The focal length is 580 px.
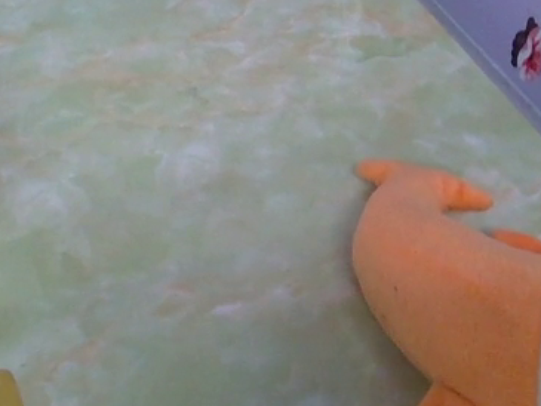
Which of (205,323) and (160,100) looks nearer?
(205,323)

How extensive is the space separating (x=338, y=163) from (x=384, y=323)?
109 mm

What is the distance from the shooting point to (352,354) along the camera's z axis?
0.24 m

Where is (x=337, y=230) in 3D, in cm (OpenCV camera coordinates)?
(3.3, 1.3, 28.2)

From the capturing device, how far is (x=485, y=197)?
271 mm

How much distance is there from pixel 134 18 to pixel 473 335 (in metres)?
0.30

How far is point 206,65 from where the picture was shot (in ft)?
1.17

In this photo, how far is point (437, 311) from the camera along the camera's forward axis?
0.20 meters

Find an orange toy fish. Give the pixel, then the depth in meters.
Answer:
(486, 314), 0.185 meters

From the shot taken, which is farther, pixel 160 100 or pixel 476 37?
pixel 476 37

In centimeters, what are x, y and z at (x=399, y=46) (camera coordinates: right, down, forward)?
(8.7, -10.5, 38.0)

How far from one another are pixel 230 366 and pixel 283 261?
0.06 metres

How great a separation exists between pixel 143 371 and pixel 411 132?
193 millimetres

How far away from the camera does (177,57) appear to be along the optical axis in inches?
14.16

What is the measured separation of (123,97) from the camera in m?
0.33

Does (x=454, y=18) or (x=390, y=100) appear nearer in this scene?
(x=390, y=100)

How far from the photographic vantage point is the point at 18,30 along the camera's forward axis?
36.8 cm

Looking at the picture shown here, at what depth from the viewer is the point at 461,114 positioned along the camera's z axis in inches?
13.41
